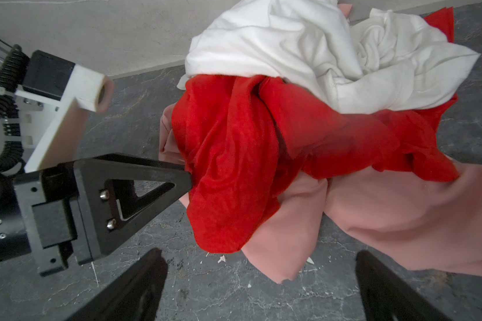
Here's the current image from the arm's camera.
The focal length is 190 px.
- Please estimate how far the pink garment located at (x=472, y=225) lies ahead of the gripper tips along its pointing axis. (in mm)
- ~48 mm
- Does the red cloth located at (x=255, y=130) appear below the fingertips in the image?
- no
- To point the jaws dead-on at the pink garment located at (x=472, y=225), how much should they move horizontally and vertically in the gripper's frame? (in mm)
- 170 mm right; 34 mm down
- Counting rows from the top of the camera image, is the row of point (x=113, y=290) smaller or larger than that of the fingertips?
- larger
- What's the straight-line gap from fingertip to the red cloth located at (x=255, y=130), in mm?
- ~94 mm
